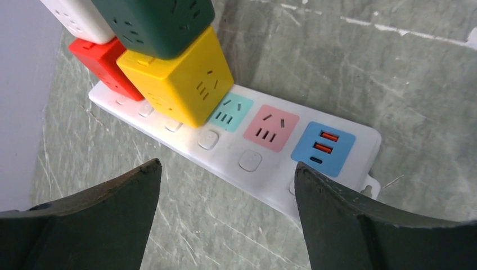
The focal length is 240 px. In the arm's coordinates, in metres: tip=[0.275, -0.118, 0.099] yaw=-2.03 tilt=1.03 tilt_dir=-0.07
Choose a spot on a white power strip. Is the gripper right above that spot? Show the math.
White power strip: pixel (253, 166)
Spot straight below the gripper: (254, 161)
Gap right in the picture ≈ 0.000 m
Gap up in the picture ≈ -0.003 m
Picture right, in the arm's axes = (cos(yaw), sin(yaw)) = (cos(-2.03), sin(-2.03)) = (-0.443, -0.896)
Picture up, in the arm's axes = (-sin(yaw), cos(yaw)) = (0.896, -0.443)
Move = gap right · picture right + gap up · picture up = 0.000 · (-0.443, -0.896) + (-0.003) · (0.896, -0.443) = (-0.003, 0.001) m
Target = tip + move = (0.275, -0.118) + (-0.003, 0.001) = (0.272, -0.117) m
Length of the move = √((-0.003)² + 0.001²) = 0.003 m
Lined up (within 0.02 m)? 0.003 < 0.02, so yes
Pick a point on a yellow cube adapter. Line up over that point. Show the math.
Yellow cube adapter: pixel (184, 84)
Spot straight below the gripper: (254, 161)
Gap right in the picture ≈ -0.040 m
Gap up in the picture ≈ 0.055 m
Picture right, in the arm's axes = (cos(yaw), sin(yaw)) = (cos(-2.03), sin(-2.03)) = (-0.443, -0.896)
Picture up, in the arm's axes = (-sin(yaw), cos(yaw)) = (0.896, -0.443)
Move = gap right · picture right + gap up · picture up = -0.040 · (-0.443, -0.896) + 0.055 · (0.896, -0.443) = (0.067, 0.011) m
Target = tip + move = (0.275, -0.118) + (0.067, 0.011) = (0.342, -0.107) m
Length of the move = √(0.067² + 0.011²) = 0.068 m
Already lined up (within 0.02 m)? 0.068 ≥ 0.02, so no
